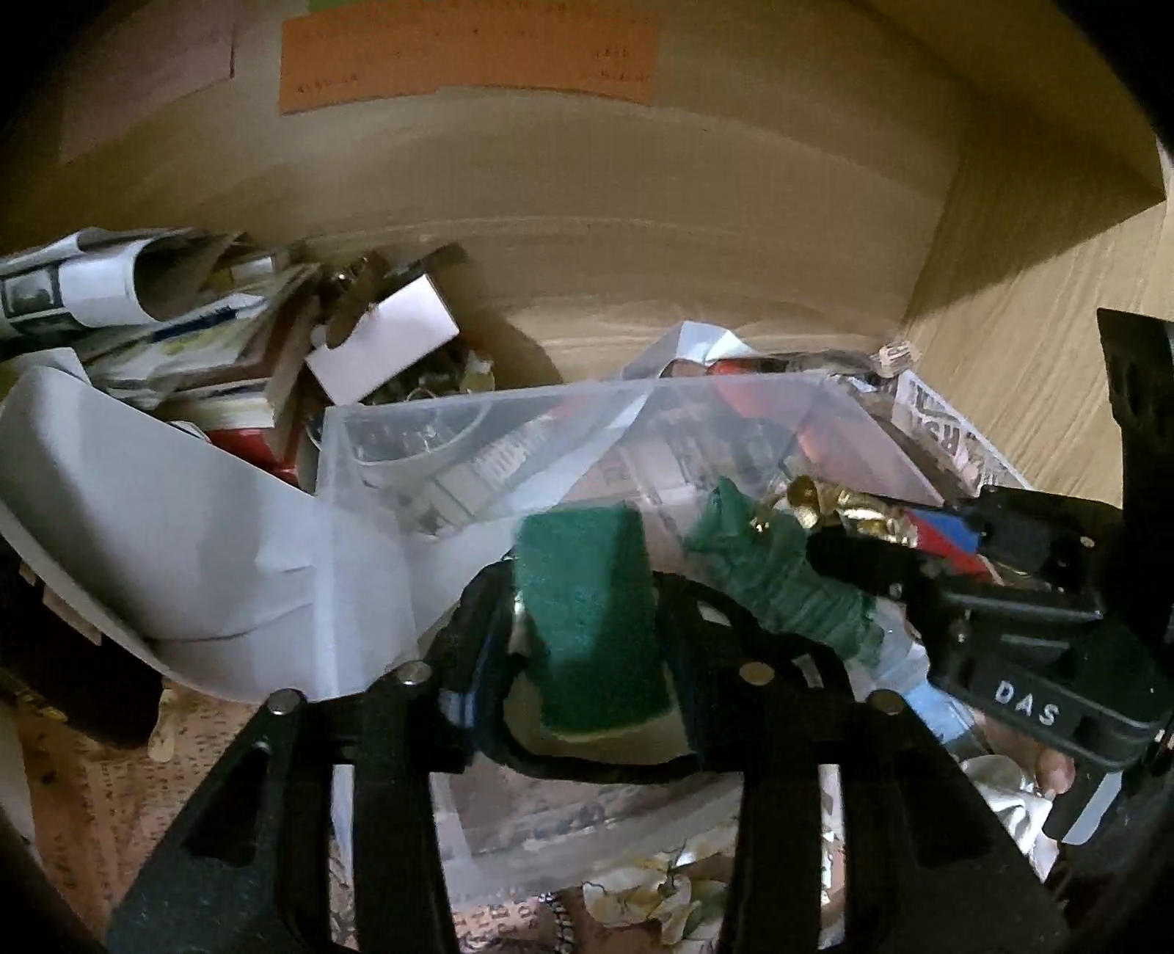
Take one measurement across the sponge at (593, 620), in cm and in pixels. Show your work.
Actual size ≈ 3.0 cm
Edges: (531, 631), (654, 611)
Size in the image = √((654 − 531)² + (631 − 611)²) = 125 px
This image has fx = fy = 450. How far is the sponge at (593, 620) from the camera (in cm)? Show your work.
Distance = focal length × actual size / size in the image = 450 × 3.0 / 125 = 10.8 cm
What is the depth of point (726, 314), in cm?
32.4
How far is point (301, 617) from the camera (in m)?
0.165
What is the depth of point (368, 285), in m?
0.176
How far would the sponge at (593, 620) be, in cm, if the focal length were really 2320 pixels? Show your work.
Distance = focal length × actual size / size in the image = 2320 × 3.0 / 125 = 55.7 cm
